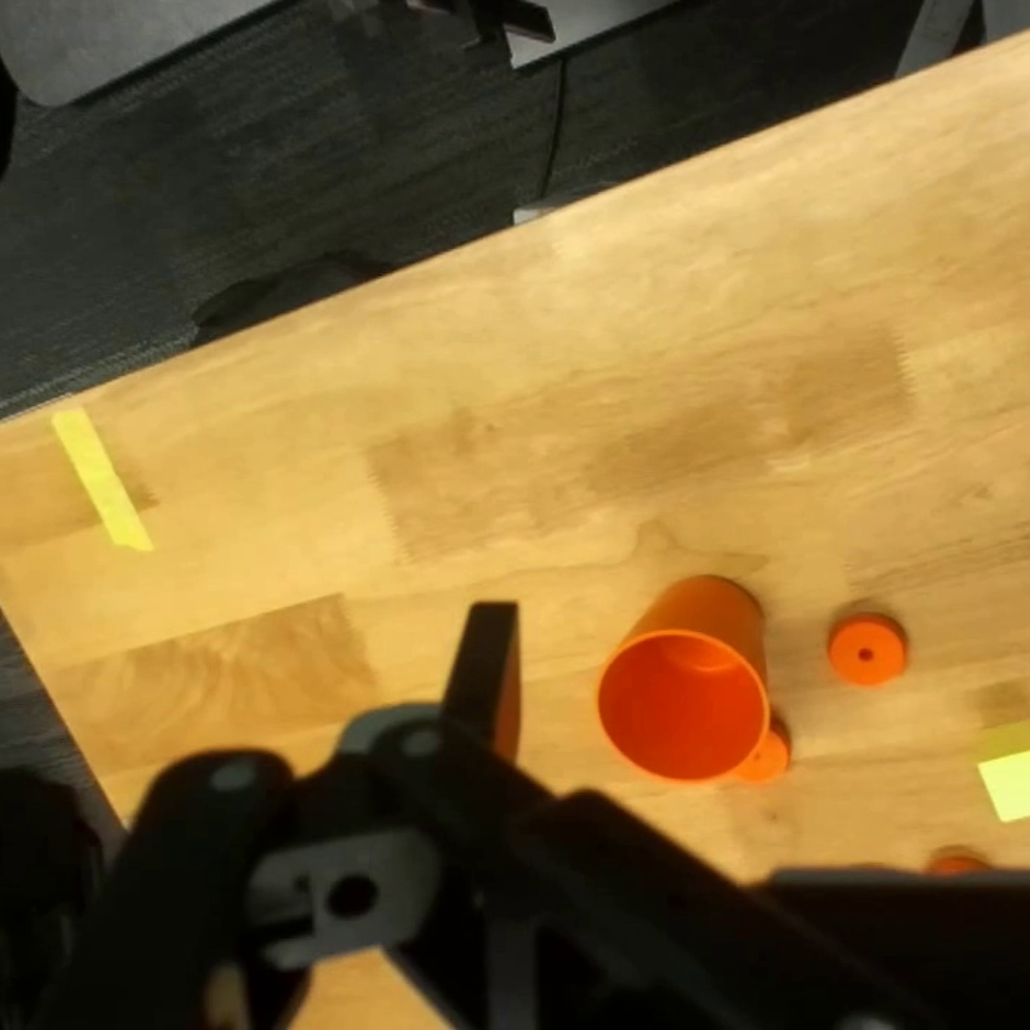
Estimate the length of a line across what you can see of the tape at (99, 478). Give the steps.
Actual size ≈ 8.6 cm
Edges: (65, 411), (137, 551)
Size in the image = √((137 − 65)² + (551 − 411)²) = 157 px
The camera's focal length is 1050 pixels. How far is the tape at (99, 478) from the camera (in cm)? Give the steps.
Depth = focal length × actual size ÷ size in the image = 1050 × 8.6 ÷ 157 = 57.5 cm
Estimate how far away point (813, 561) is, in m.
0.506
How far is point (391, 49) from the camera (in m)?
1.199
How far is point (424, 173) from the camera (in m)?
1.240
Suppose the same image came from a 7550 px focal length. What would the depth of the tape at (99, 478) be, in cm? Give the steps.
Depth = focal length × actual size ÷ size in the image = 7550 × 8.6 ÷ 157 = 413.6 cm
